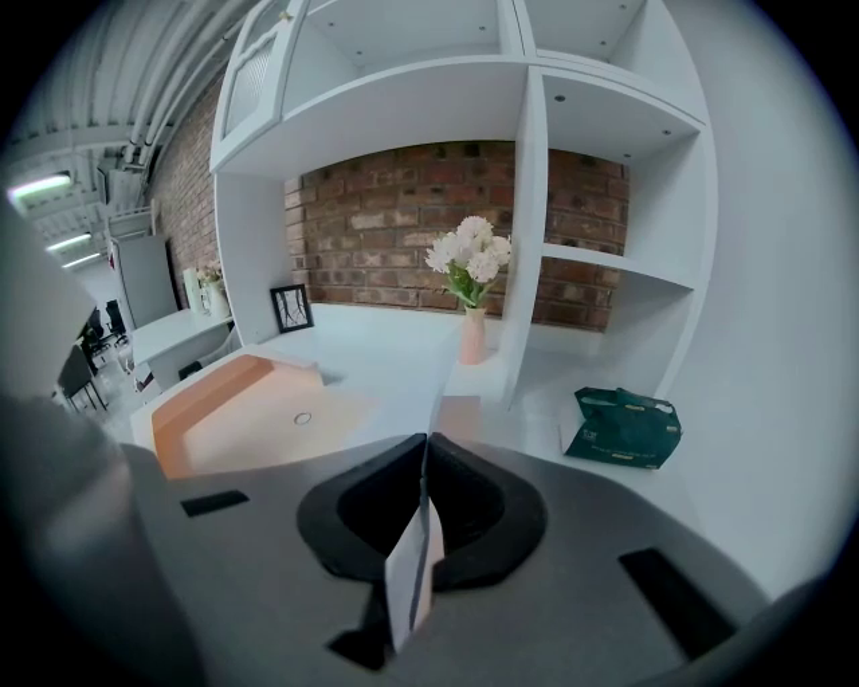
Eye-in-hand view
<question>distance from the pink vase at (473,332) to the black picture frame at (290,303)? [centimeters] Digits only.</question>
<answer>58.8</answer>
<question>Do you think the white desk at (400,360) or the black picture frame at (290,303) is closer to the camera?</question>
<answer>white desk</answer>
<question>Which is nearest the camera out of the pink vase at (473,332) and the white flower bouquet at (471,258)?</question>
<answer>white flower bouquet</answer>
